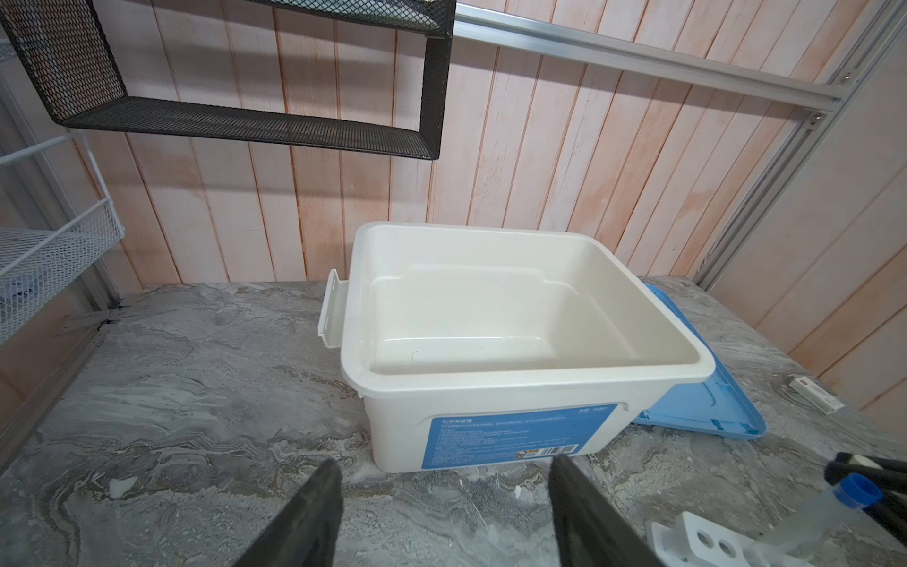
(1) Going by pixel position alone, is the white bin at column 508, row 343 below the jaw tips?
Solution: no
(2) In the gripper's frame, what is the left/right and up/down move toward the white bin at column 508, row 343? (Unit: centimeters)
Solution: 11 centimeters right; 21 centimeters down
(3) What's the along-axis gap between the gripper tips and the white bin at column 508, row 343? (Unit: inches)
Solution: 14 inches
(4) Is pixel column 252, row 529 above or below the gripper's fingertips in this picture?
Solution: below
